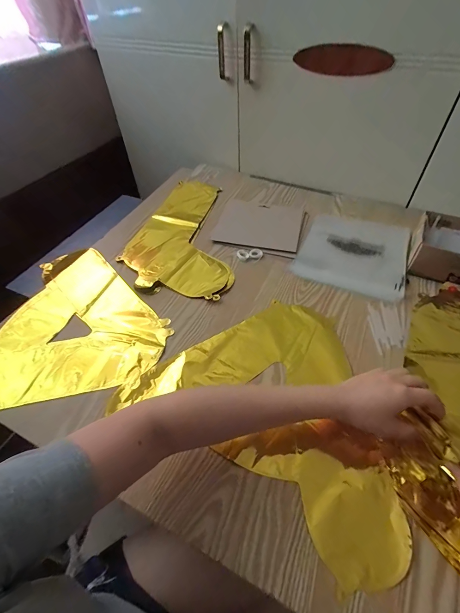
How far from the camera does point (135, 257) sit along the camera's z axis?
0.634m

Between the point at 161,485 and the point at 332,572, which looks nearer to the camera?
the point at 332,572

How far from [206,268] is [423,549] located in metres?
0.517

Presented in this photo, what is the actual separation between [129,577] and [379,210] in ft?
2.888

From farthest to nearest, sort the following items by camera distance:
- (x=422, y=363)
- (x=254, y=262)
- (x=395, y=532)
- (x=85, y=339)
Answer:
(x=254, y=262) → (x=85, y=339) → (x=422, y=363) → (x=395, y=532)

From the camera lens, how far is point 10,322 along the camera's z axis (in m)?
0.540

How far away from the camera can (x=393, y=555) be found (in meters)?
0.309

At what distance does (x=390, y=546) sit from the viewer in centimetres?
31.2

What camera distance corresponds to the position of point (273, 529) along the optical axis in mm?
331

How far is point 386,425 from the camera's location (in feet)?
1.060

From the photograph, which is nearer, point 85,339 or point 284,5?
point 85,339

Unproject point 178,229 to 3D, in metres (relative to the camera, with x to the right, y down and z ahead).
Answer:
(-0.121, -0.180, 0.688)

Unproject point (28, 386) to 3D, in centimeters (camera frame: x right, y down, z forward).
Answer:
(-31.3, 12.4, 45.7)

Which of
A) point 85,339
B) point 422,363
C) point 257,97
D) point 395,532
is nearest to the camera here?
point 395,532

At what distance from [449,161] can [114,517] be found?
3.325ft

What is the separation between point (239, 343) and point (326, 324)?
15.7 centimetres

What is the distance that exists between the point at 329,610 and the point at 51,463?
300 mm

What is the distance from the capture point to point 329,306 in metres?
0.536

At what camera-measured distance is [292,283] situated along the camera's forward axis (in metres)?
0.574

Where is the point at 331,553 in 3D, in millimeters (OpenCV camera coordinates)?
(108, 262, 313)

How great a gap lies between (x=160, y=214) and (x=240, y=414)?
0.571 metres

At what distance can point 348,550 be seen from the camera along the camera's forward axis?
12.31 inches
